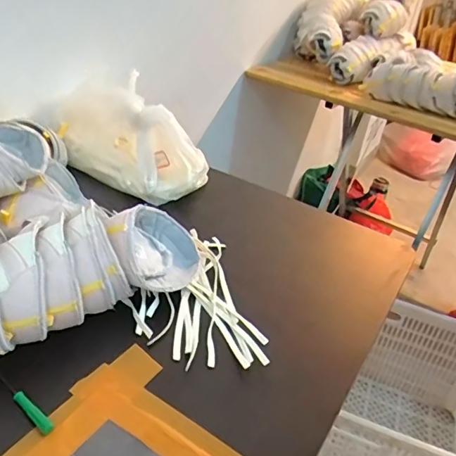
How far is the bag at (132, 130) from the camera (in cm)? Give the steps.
Edges: (82, 86), (170, 201)
True span ≈ 23.1 cm
Apparent span = √((170 - 82)² + (201 - 86)²) = 145 px
Focal length ≈ 470 px
Distance = focal length · true span / apparent span = 470 · 23.1 / 145 = 74.9 cm
